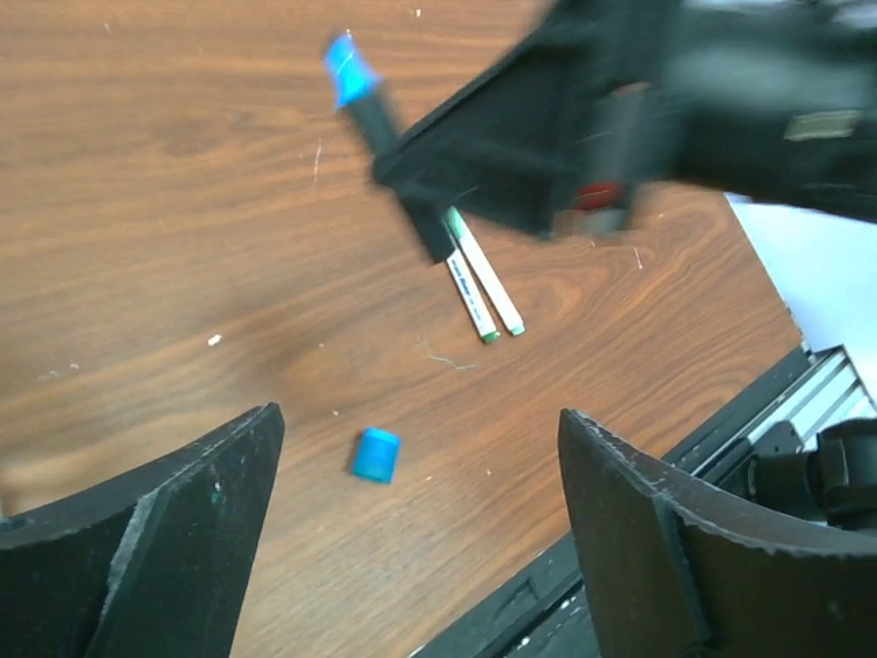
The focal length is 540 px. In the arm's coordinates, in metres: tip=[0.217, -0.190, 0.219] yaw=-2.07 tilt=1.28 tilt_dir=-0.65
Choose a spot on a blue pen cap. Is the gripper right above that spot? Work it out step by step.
Blue pen cap: at (378, 446)
Going straight down, the gripper lands at: (276, 495)
Error right in the image ~ 0.058 m
Error up in the image ~ 0.032 m
Image right, in the arm's axes = (cos(yaw), sin(yaw)) = (cos(-2.07), sin(-2.07)) = (-0.479, -0.878)
Image up, in the arm's axes = (-sin(yaw), cos(yaw)) = (0.878, -0.479)
Move = error right * image right + error up * image up = 0.058 * (-0.479, -0.878) + 0.032 * (0.878, -0.479) = (0.000, -0.066) m
New position = tip + move = (0.217, -0.190) + (0.000, -0.066) = (0.217, -0.256) m
Distance to move = sqrt(0.000**2 + (-0.066)**2) = 0.066 m
Lined up (within 0.02 m)? 0.066 >= 0.02, so no
